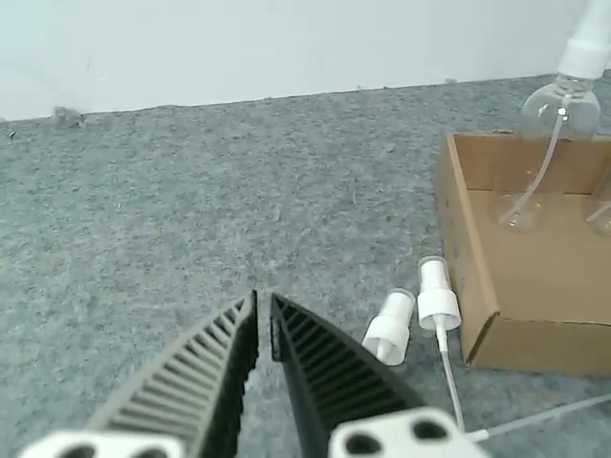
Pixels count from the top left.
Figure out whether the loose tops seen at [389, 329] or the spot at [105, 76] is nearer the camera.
The loose tops seen at [389, 329].
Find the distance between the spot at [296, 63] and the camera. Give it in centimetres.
44.9cm.
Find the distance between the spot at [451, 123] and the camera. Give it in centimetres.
42.1cm.
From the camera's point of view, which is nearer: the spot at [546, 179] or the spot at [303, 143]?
The spot at [546, 179].
